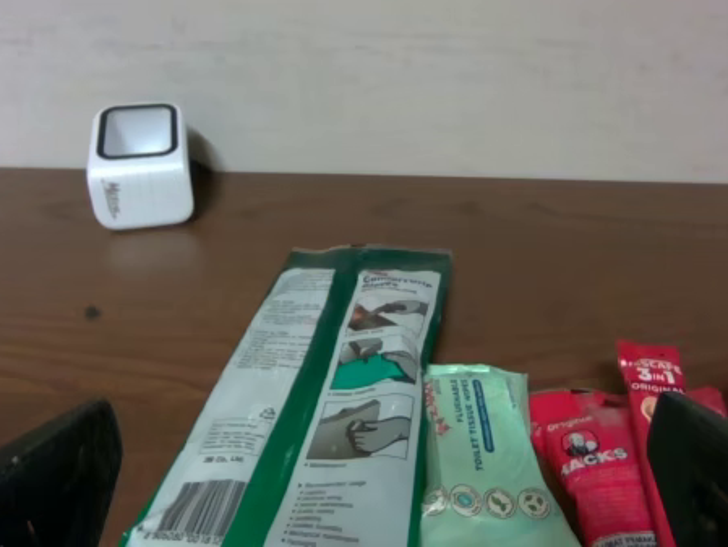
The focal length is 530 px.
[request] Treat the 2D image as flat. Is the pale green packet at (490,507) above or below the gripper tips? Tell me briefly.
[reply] The pale green packet at (490,507) appears below the gripper tips in the 2D image.
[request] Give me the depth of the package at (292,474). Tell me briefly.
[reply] Depth: 250 millimetres.
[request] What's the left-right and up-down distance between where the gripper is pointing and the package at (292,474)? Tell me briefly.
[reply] About 41 millimetres to the left and 129 millimetres down.
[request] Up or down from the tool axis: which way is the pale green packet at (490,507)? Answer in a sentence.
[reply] To aim directly at the pale green packet at (490,507), the end effector must shift, in its own frame, down.
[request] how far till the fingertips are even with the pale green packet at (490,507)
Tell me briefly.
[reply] 91 millimetres or so.
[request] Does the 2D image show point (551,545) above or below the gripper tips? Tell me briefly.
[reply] Point (551,545) appears below the gripper tips in the 2D image.
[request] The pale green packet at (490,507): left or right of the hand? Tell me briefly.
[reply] Right!
